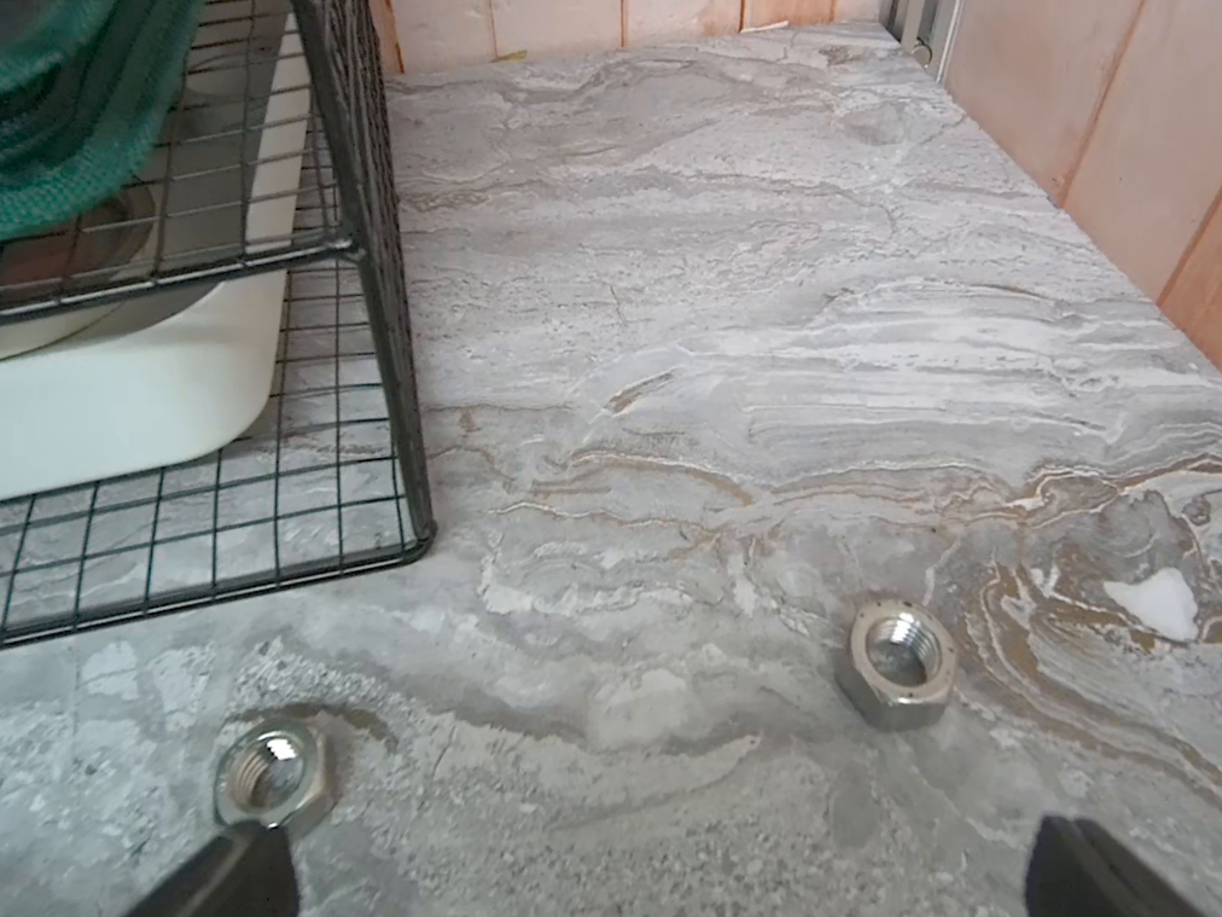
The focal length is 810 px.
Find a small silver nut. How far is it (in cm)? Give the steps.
Pixel: (895, 668)
Opposite edges: (874, 725), (924, 610)
Size in the image = √((924 - 874)² + (725 - 610)²) = 125 px
True size ≈ 2.8 cm
Distance = focal length · true size / size in the image = 810 · 2.8 / 125 = 18.1 cm
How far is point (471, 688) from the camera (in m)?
0.192
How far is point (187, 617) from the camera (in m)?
0.202
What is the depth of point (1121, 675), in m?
0.196
